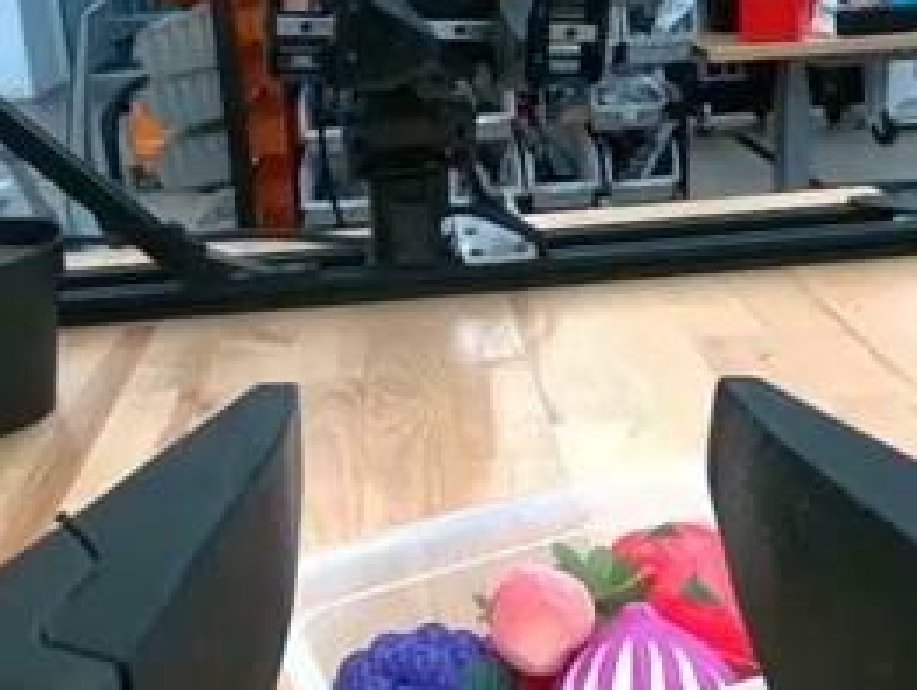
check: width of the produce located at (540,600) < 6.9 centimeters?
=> yes
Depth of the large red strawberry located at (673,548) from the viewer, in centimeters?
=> 35.5 centimeters.
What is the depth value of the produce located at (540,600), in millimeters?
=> Depth: 322 millimeters.
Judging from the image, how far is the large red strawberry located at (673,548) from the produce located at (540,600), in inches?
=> Best guess: 2.3 inches.
